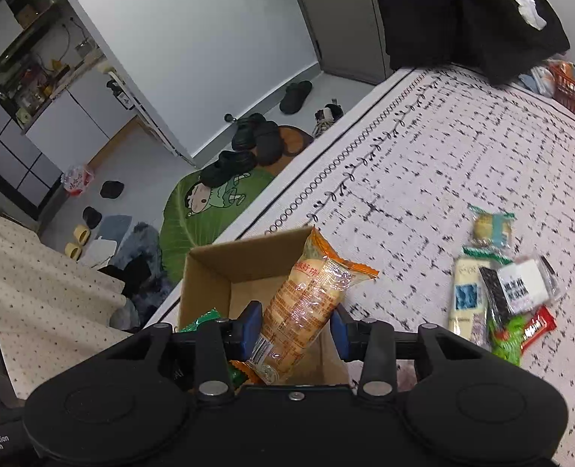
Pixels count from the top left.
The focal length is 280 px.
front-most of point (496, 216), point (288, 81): point (496, 216)
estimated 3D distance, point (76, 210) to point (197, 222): 139.5 cm
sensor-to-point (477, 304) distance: 23.2 cm
